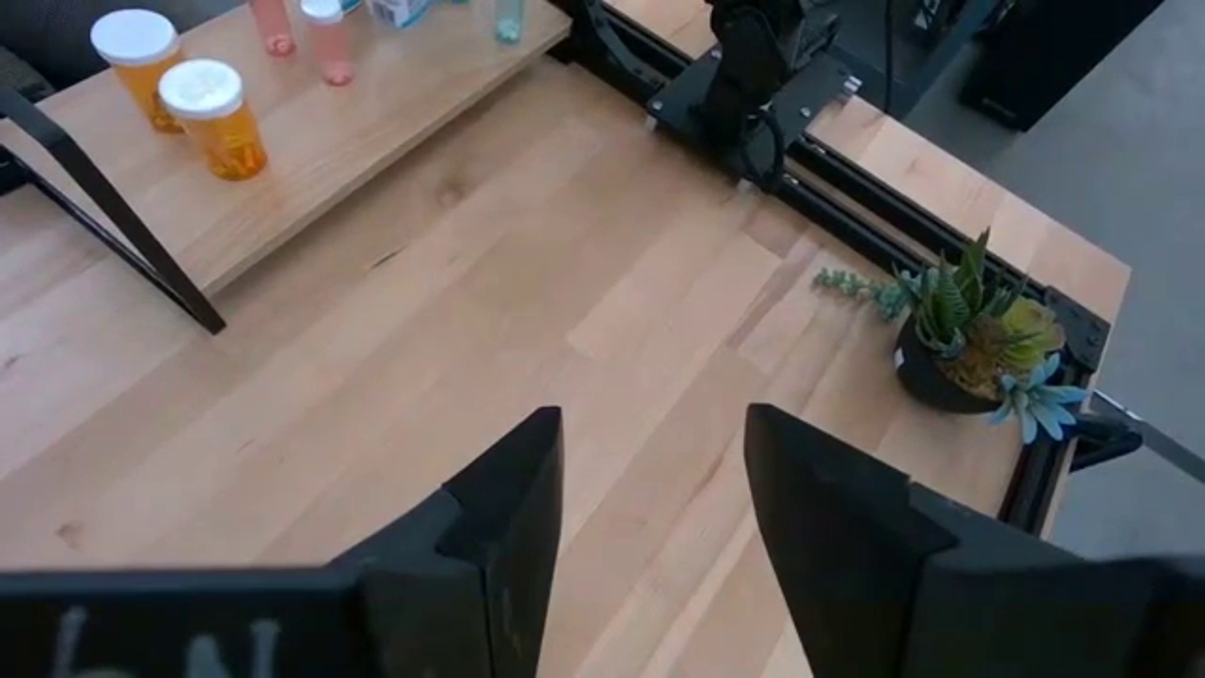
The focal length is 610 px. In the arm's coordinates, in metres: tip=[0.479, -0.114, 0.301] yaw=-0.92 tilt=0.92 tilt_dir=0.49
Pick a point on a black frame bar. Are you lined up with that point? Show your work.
Black frame bar: at (147, 257)
Where the gripper would land if lowered vertically: (519, 616)
Offset right in the image: about -0.225 m
Offset up in the image: about 0.162 m
Image right, in the arm's axes = (cos(yaw), sin(yaw)) = (cos(-0.92), sin(-0.92)) = (0.606, -0.796)
Image up, in the arm's axes = (-sin(yaw), cos(yaw)) = (0.796, 0.606)
Move = offset right * image right + offset up * image up = -0.225 * (0.606, -0.796) + 0.162 * (0.796, 0.606) = (-0.007, 0.277) m
Target = tip + move = (0.479, -0.114) + (-0.007, 0.277) = (0.472, 0.163) m
Distance to move = sqrt((-0.007)^2 + 0.277^2) = 0.277 m
Lined up (within 0.02 m)? 0.277 >= 0.02, so no
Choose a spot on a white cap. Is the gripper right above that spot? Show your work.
White cap: at (136, 38)
Where the gripper would land if lowered vertically: (519, 616)
Offset right in the image: about -0.269 m
Offset up in the image: about 0.300 m
Image right, in the arm's axes = (cos(yaw), sin(yaw)) = (cos(-0.92), sin(-0.92)) = (0.606, -0.796)
Image up, in the arm's axes = (-sin(yaw), cos(yaw)) = (0.796, 0.606)
Move = offset right * image right + offset up * image up = -0.269 * (0.606, -0.796) + 0.300 * (0.796, 0.606) = (0.076, 0.396) m
Target = tip + move = (0.479, -0.114) + (0.076, 0.396) = (0.555, 0.282) m
Distance to move = sqrt(0.076^2 + 0.396^2) = 0.403 m
Lined up (within 0.02 m)? 0.403 >= 0.02, so no
